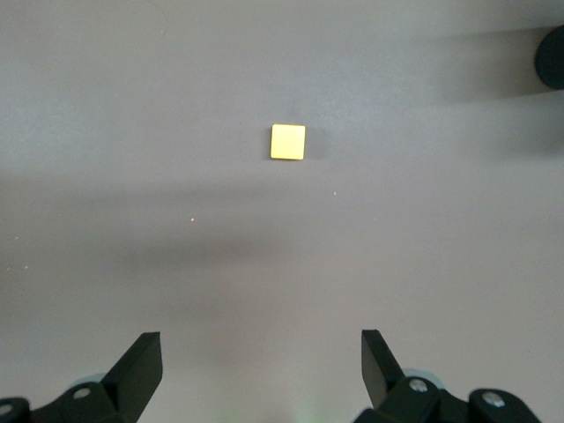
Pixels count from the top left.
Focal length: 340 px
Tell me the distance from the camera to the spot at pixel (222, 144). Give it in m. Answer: about 0.554 m
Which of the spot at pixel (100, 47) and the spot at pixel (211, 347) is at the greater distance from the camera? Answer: the spot at pixel (211, 347)
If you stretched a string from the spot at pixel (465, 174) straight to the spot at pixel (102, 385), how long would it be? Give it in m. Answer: about 0.584 m
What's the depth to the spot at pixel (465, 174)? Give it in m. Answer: about 0.557 m
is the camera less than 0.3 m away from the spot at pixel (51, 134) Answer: no
